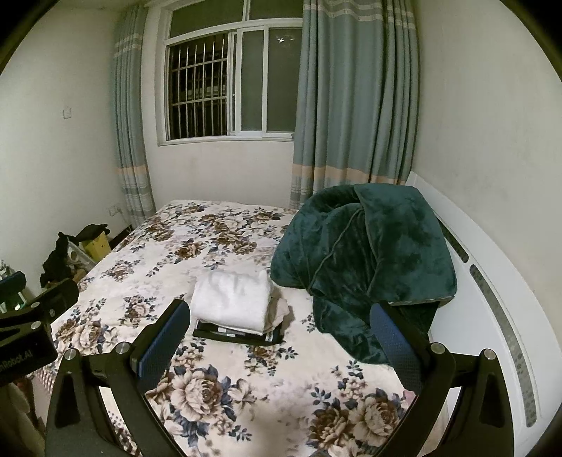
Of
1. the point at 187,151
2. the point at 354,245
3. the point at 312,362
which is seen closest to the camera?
the point at 312,362

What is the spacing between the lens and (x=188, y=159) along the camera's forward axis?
5.880ft

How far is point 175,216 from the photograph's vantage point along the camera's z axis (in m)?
1.498

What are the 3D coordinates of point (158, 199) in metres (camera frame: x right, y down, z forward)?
(-1.341, -0.424, 2.075)

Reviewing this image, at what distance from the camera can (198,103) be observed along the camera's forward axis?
1700mm

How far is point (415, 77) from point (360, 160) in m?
0.837

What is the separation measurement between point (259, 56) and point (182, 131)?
1.093 m

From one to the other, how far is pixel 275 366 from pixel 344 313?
0.336m

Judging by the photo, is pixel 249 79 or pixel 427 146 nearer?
pixel 427 146

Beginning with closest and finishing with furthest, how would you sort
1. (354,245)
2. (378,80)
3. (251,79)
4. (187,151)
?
(354,245)
(378,80)
(251,79)
(187,151)

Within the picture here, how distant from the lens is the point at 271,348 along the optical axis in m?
0.712

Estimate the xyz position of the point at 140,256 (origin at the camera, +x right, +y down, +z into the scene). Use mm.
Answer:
(-837, 110, 1089)

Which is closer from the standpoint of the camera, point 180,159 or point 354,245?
point 354,245

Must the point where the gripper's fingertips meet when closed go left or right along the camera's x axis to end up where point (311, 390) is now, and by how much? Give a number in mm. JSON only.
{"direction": "right", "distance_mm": 97}

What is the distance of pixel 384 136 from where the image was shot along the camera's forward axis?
130.7cm

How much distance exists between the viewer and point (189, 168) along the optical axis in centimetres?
184.1

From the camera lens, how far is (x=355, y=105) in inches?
50.67

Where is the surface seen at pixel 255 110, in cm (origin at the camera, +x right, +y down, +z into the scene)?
(-21.9, -107.1, 159.7)

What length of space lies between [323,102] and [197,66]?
4.341 ft

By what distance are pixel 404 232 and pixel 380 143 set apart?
892mm

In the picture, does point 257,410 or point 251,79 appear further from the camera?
point 251,79

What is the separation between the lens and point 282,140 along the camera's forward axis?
158.6 cm

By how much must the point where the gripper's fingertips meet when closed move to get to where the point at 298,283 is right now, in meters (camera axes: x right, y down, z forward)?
(0.072, 0.166, 0.808)

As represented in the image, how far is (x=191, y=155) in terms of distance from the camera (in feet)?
5.812

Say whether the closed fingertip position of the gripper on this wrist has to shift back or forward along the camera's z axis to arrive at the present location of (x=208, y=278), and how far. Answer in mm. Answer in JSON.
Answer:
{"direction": "forward", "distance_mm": 585}

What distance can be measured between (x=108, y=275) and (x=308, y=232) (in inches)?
44.64

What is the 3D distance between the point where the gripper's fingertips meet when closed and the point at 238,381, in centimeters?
65.3
